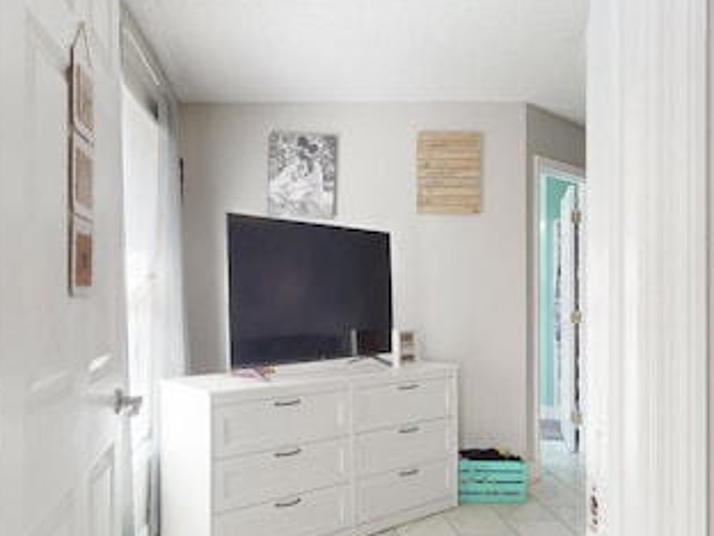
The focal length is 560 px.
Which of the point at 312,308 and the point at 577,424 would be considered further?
the point at 577,424

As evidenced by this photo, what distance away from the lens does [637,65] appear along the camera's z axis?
2.29 feet

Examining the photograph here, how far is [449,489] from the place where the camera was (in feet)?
11.1

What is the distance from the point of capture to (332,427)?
2.86 meters

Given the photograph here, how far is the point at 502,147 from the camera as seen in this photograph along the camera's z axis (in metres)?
3.92

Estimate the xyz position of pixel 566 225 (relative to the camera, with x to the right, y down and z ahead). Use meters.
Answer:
(1.80, -0.36, 5.20)

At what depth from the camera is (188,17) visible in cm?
255

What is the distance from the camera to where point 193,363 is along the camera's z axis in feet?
11.4

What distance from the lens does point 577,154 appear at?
4.46 metres

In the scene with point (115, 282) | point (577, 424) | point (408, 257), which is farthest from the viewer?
point (577, 424)

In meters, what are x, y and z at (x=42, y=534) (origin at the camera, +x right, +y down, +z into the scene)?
(-0.57, 0.48, 0.93)

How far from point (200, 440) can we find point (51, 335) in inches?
63.6

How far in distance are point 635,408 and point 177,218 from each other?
2.87 meters

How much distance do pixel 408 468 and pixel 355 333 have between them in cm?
83

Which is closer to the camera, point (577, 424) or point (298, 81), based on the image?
point (298, 81)

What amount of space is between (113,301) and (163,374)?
153 centimetres

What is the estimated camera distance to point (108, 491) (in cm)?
136

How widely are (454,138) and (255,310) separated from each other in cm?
187

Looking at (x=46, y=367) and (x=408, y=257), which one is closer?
(x=46, y=367)

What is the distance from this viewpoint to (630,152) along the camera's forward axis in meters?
0.69

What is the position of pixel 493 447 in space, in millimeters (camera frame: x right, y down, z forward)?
(890, 1225, 3839)

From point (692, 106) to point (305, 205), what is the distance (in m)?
3.10

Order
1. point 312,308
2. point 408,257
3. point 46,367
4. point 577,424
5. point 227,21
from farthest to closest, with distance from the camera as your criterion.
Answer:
point 577,424
point 408,257
point 312,308
point 227,21
point 46,367
